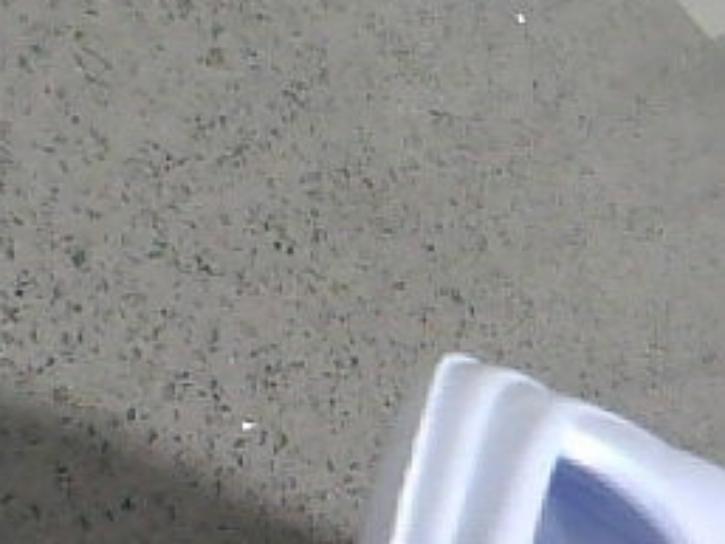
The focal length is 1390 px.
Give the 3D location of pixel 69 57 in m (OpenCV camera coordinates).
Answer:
(-0.066, -0.048, 0.319)

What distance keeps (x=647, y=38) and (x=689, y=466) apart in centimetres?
50.1

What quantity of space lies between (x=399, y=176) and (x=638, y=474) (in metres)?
0.29

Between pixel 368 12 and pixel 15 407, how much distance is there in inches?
7.82

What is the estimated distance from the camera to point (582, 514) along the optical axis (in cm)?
13.9

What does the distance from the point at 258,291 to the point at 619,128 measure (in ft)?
0.84

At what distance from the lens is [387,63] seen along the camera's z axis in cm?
42.9

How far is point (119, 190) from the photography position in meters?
0.32

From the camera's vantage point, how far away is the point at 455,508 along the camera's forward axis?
0.11 meters

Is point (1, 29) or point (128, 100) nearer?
point (1, 29)

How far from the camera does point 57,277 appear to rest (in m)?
0.29

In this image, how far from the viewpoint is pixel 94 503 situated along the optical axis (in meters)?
0.28

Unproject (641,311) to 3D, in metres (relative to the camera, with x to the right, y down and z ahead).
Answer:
(0.105, 0.015, 0.519)

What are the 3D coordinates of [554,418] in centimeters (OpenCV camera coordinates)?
(1.7, 1.3, 12.2)

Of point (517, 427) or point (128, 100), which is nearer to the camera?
point (517, 427)

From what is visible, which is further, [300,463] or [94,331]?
[300,463]

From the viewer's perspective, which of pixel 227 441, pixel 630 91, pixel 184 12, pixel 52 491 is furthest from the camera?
pixel 630 91

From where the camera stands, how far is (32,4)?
316mm

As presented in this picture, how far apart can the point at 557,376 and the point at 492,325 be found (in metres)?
0.04

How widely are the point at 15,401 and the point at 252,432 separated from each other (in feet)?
0.22

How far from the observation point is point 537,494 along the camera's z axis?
0.12 metres

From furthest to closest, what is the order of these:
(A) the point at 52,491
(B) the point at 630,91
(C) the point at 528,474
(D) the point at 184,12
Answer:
(B) the point at 630,91 → (D) the point at 184,12 → (A) the point at 52,491 → (C) the point at 528,474

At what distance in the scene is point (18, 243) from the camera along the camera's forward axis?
0.29 m
